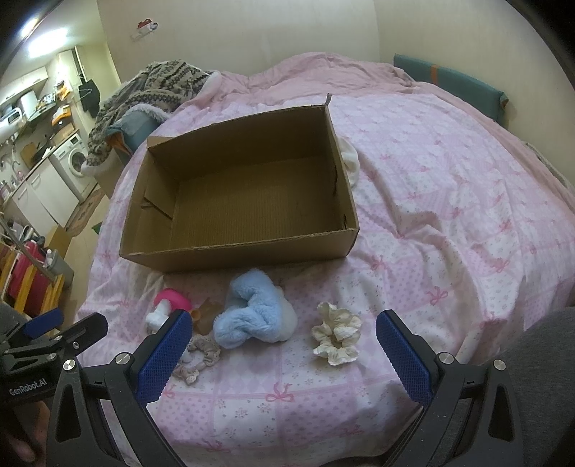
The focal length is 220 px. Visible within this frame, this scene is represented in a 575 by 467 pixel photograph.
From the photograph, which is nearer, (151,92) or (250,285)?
(250,285)

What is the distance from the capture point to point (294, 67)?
3.568 ft

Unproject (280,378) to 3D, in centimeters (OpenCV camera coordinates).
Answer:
(-0.5, 12.2, 18.4)

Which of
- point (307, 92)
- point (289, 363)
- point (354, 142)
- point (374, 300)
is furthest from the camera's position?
point (307, 92)

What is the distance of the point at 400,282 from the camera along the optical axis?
231 mm

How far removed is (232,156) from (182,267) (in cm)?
19.2

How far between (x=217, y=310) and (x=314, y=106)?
28.9cm

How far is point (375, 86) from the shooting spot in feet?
2.871

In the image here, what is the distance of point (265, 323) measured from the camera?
0.188m

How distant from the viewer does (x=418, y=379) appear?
0.060 meters

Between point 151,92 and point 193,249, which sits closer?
point 193,249

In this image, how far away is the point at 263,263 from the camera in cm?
27.9

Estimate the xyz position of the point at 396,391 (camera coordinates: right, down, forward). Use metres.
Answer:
(0.100, 0.129, 0.151)

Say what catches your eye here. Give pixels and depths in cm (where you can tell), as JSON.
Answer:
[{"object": "cream scrunchie", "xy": [336, 334], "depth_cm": 18.4}, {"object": "open cardboard box", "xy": [252, 252], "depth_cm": 22.6}, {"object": "teal cushion", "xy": [449, 83]}, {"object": "beige lace scrunchie", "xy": [201, 354]}, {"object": "fluffy blue scrunchie", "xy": [252, 316], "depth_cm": 19.2}]

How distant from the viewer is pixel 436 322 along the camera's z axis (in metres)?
0.190

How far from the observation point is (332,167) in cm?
27.1

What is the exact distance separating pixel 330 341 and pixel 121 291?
0.336 meters

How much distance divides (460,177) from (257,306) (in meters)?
0.424
